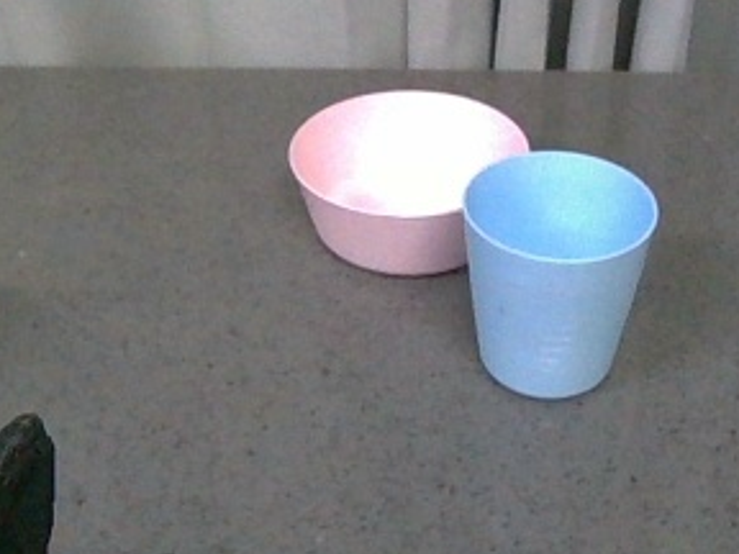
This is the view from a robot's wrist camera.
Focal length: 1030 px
How far off is the spot at (252, 244) from whoever took this picture? Answer: 51.9 centimeters.
Is the distance from the camera to the spot at (383, 29) smaller than the distance from the camera to the spot at (373, 486)? Yes or no? Answer: No.
Assess if the spot at (532, 193) is at a larger distance from the camera than the spot at (375, 57). Yes or no? Answer: No.
